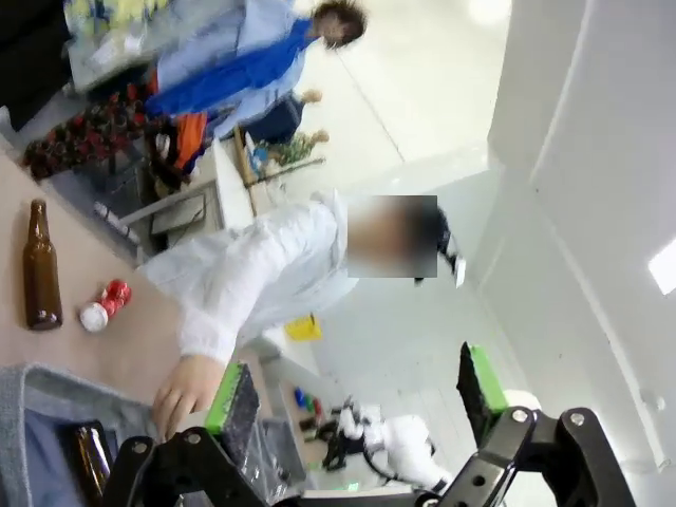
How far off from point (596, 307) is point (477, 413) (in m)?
2.436

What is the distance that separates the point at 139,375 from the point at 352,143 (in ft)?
14.131

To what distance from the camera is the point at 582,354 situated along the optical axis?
2.334 metres

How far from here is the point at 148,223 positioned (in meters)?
2.581

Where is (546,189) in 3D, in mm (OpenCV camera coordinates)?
(1337, -447, 2185)

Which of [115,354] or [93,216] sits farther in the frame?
[93,216]

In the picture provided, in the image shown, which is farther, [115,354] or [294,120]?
[294,120]

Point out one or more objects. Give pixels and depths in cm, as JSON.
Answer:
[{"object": "brown bottle", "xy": [41, 266], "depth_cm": 40.1}, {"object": "red can", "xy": [106, 306], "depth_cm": 54.0}]

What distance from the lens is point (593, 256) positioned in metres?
1.917

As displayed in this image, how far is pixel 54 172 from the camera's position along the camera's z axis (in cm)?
134.0

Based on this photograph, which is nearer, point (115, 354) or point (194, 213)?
point (115, 354)

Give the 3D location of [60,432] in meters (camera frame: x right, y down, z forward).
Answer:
(-0.355, 0.222, 0.363)

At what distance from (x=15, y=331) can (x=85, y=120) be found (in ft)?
4.026

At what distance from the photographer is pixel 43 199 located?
19.12 inches

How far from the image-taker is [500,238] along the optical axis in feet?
10.410

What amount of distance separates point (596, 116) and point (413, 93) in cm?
332.8

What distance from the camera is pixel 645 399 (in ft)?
5.422

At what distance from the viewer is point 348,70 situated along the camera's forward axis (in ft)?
15.619
